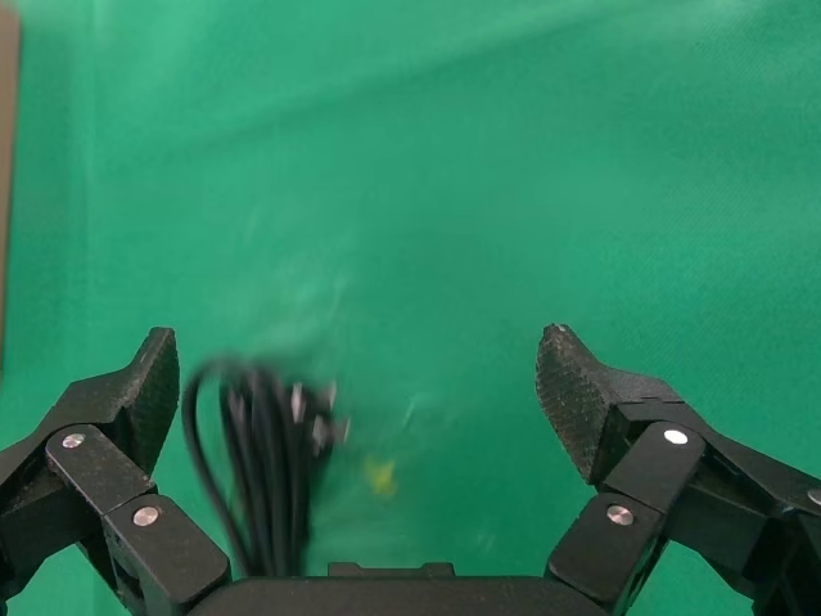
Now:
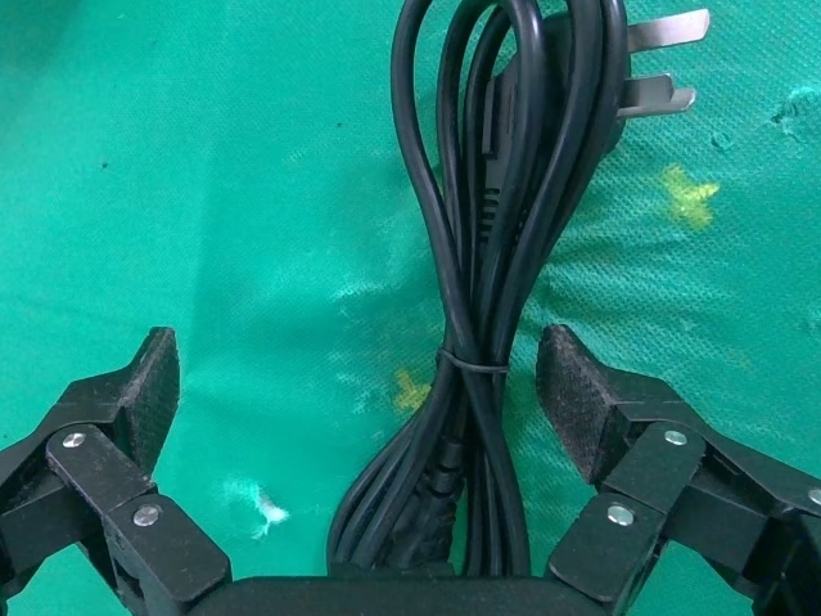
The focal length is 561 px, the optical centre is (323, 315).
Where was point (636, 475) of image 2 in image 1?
on the gripper
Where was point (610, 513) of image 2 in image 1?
on the gripper
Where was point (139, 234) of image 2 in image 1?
hidden
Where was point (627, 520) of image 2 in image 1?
on the gripper
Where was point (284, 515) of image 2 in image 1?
out of view
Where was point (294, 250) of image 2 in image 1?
hidden
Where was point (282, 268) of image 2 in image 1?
hidden
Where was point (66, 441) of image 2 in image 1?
on the gripper
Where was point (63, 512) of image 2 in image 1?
on the gripper
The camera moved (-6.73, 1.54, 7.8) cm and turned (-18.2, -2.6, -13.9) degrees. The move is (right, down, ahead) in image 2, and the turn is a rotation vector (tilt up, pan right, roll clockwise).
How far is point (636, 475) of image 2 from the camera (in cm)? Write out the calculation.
In image 1: it moves with the camera, so can't triangulate
Depth: about 9.2 cm
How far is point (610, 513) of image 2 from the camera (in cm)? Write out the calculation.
In image 1: it moves with the camera, so can't triangulate
Depth: about 8.3 cm
